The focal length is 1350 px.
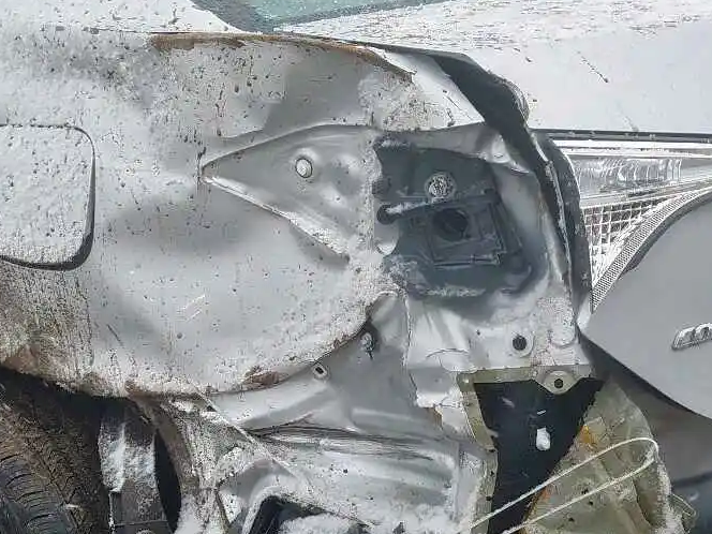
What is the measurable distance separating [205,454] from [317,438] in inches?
7.1

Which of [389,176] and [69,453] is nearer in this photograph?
[389,176]

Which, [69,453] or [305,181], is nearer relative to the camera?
[305,181]

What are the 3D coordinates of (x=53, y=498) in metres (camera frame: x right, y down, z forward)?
(-0.45, 0.34, 1.96)

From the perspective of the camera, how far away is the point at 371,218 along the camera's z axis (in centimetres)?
162

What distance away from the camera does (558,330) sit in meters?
1.55

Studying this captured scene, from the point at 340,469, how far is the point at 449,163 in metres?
0.40

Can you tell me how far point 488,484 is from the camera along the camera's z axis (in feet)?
5.20

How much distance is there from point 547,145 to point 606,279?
17cm

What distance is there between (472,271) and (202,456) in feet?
1.55

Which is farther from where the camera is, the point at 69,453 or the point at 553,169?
the point at 69,453

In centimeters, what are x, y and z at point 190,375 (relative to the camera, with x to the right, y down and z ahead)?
(-22, 14, 177)

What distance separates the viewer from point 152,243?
178cm

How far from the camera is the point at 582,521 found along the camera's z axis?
1.58m

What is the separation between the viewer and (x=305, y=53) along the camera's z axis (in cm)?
163

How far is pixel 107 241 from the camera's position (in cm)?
182

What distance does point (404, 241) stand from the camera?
161 cm

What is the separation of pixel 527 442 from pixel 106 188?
66 centimetres

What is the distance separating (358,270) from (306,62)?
26 centimetres

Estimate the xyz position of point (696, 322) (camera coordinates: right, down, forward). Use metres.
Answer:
(0.41, 0.07, 1.64)

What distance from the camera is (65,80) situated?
190 centimetres
